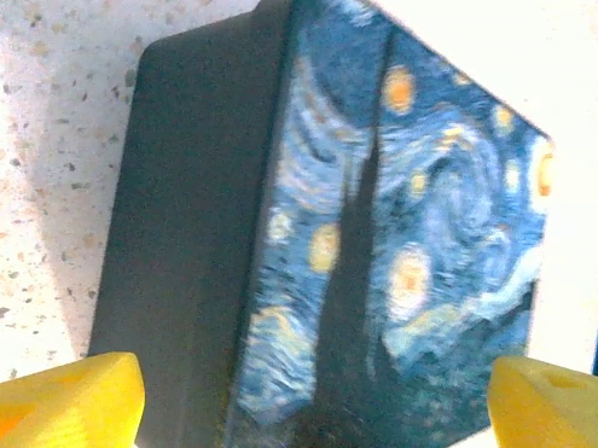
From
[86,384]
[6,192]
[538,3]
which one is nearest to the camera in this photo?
[86,384]

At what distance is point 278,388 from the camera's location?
0.345ft

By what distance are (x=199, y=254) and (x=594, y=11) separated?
55.9cm

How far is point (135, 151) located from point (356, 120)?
0.228ft

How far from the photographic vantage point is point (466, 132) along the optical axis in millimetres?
151

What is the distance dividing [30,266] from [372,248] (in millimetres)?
97

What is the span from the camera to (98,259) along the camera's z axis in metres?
0.149

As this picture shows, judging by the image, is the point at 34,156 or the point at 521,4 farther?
the point at 521,4

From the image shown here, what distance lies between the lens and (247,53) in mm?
103

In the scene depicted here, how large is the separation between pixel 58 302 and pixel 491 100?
0.155 m

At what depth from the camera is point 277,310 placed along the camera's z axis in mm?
102

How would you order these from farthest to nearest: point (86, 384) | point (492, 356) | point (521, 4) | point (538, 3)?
point (538, 3)
point (521, 4)
point (492, 356)
point (86, 384)

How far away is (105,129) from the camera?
145mm

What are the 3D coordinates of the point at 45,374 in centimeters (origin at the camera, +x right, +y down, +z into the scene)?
(-4.3, 2.6, 8.1)

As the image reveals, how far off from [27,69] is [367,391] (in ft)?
0.422

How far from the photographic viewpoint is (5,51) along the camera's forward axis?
0.406 ft

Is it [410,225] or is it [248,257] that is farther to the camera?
[410,225]

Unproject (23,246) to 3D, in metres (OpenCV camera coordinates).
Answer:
(-0.078, 0.006, 0.133)

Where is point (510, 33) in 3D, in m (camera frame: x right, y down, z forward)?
(0.158, -0.143, 0.341)

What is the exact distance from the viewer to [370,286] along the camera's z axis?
125mm

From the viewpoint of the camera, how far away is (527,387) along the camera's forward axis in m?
0.078

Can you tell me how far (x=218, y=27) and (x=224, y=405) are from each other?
0.091 metres

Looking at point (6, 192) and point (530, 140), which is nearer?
point (6, 192)
